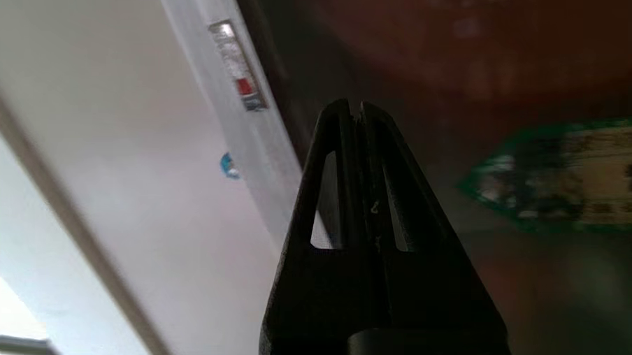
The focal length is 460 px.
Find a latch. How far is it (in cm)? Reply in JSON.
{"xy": [238, 65], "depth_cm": 40.3}
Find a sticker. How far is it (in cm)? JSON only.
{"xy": [608, 176], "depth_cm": 34.3}
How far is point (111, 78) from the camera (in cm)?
77.9
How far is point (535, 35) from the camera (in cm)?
33.8
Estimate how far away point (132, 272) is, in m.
1.056
